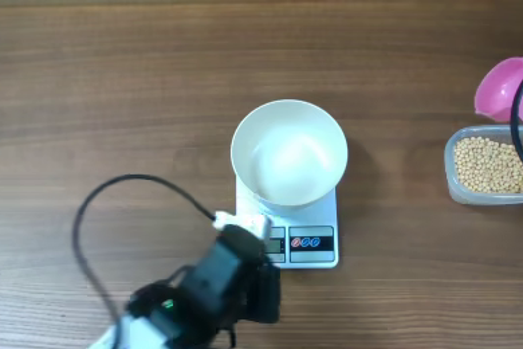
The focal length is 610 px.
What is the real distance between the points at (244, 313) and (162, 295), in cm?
13.8
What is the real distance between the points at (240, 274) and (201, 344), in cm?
8.2
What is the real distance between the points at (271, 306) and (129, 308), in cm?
20.4
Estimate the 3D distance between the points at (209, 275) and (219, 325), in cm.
7.5
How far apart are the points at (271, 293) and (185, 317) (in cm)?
15.6
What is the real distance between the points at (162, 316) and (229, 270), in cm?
7.8
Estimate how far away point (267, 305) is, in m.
0.72
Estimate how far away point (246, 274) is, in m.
0.62
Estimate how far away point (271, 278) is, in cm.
71.7
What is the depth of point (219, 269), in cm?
60.3
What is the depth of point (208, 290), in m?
0.61
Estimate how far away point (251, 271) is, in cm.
62.5
